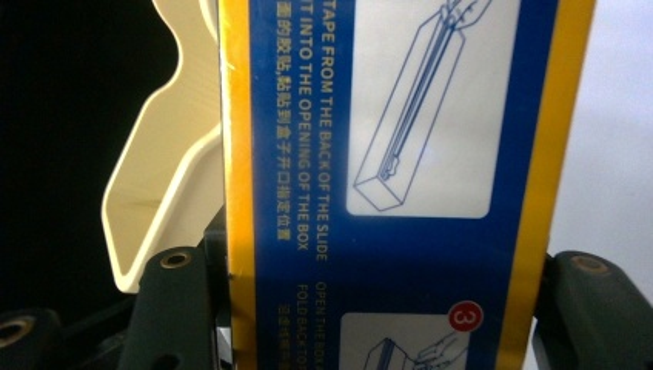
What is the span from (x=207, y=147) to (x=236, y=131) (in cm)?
22.2

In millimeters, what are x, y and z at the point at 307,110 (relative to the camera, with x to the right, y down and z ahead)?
(-3, -14, 61)

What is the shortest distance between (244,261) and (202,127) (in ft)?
1.250

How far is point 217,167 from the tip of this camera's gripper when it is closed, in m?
0.201

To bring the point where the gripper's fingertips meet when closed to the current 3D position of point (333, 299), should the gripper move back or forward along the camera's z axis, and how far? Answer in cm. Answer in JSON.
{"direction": "back", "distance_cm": 4.3}

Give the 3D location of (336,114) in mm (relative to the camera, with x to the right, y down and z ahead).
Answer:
(2, -13, 61)

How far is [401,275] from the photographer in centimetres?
6.8

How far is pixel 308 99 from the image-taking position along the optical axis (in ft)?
0.199

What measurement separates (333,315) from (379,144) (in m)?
0.037

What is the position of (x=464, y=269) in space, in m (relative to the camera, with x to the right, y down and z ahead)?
(0.028, 0.017, 0.067)

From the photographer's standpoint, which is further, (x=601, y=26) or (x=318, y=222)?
(x=601, y=26)

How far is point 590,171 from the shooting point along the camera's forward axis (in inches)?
8.41

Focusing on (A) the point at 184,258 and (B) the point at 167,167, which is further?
(B) the point at 167,167

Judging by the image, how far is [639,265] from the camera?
0.188 m

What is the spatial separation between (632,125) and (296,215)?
0.243 meters

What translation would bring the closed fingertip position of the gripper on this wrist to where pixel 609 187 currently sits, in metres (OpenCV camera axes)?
(0.166, -0.005, 0.093)

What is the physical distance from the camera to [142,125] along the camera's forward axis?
1.243ft

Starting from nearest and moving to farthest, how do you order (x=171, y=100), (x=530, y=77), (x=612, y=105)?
(x=530, y=77)
(x=612, y=105)
(x=171, y=100)

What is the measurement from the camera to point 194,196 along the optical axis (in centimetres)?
28.4

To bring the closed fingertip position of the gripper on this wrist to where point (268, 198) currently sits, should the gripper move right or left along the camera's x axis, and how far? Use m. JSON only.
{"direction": "left", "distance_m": 0.020}

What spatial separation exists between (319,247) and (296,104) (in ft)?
0.092

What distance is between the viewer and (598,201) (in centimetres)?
20.7

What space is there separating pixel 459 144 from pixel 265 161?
3.6 centimetres

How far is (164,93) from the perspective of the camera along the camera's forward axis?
1.239ft

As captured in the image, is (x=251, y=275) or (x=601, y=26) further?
(x=601, y=26)

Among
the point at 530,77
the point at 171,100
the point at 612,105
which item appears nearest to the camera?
the point at 530,77

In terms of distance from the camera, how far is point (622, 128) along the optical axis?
0.208 m
